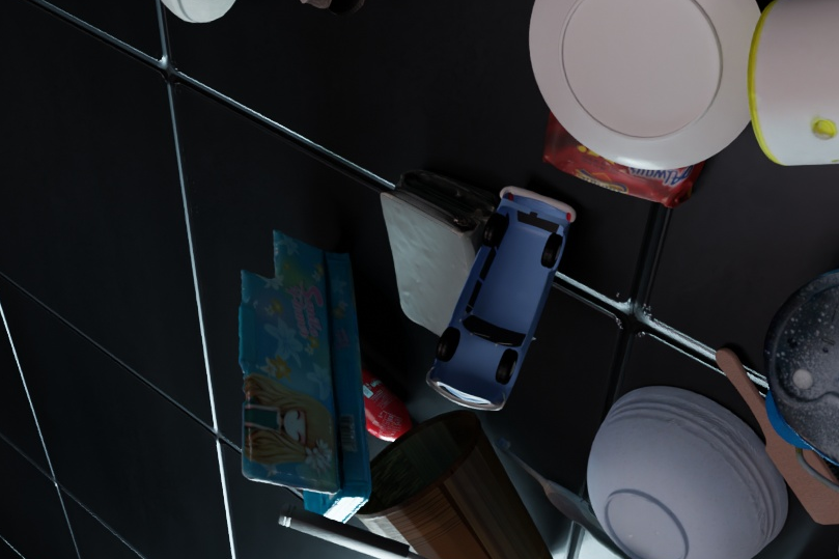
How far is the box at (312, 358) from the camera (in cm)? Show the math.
Opposite edges: (299, 241), (308, 511)
Physical size ≈ 22.1 cm
Size in the image = sqrt((308 - 299)^2 + (511 - 241)^2) = 270 px
Focal length ≈ 950 px
Distance from the camera = focal length * physical size / size in the image = 950 * 22.1 / 270 = 77.8 cm
